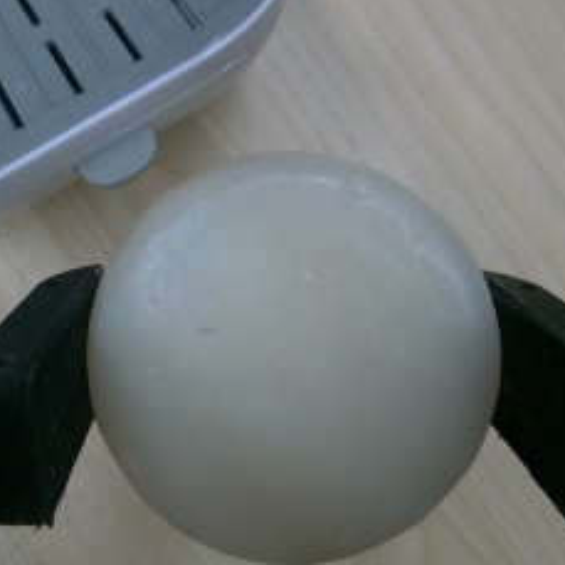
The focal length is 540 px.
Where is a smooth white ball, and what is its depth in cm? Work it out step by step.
Pixel: (292, 339)
Endpoints: (90, 358), (497, 358)
Apparent span = 497 - 90 = 407 px
True span ~ 6.1 cm
Distance from the camera = focal length * true span / apparent span = 540 * 6.1 / 407 = 8.1 cm
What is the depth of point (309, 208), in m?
0.08
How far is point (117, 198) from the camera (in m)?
0.17
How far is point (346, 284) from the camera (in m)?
0.07
